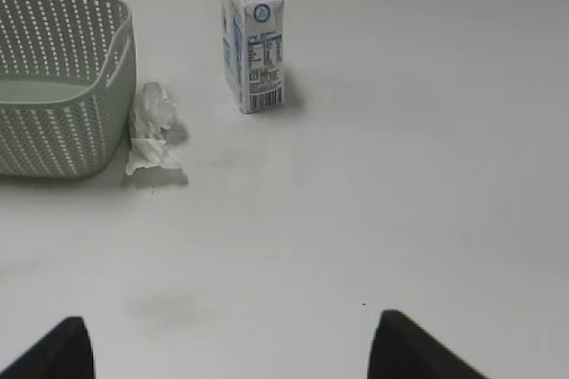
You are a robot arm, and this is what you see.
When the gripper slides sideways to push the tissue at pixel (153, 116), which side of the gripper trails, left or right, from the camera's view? right
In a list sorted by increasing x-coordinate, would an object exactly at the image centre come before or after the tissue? after
